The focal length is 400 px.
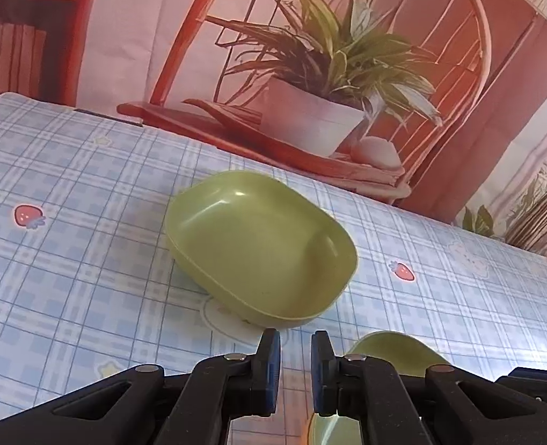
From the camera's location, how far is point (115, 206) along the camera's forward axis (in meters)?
0.324

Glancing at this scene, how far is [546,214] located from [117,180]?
75.4cm

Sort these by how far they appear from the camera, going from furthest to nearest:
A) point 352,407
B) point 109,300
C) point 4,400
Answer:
point 109,300 > point 4,400 > point 352,407

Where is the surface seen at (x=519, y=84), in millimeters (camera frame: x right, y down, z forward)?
(366, -214, 495)

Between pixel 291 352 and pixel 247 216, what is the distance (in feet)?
0.431

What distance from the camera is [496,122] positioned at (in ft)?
1.799

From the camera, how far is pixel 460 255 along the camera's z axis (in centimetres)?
47.7

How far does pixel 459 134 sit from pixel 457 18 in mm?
191

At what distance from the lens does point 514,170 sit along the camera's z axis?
24.02 inches

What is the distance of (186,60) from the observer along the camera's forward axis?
0.480m

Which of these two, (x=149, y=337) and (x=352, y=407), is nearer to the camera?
(x=352, y=407)

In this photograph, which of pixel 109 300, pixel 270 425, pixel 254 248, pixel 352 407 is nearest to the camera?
pixel 352 407

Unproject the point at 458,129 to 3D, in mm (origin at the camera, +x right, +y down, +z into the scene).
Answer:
(282, -146, 560)

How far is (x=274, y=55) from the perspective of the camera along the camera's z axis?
0.478 metres

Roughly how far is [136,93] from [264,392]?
501 millimetres

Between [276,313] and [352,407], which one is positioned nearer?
[352,407]

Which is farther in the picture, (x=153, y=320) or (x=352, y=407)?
(x=153, y=320)

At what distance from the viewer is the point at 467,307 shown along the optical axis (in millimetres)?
399

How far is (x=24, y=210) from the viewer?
0.925 ft

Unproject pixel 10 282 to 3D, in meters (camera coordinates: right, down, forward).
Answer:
(-0.183, 0.039, 0.232)

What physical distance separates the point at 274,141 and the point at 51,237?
353 millimetres

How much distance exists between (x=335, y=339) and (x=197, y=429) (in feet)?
0.834

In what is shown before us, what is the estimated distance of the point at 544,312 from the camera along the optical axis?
0.453 meters
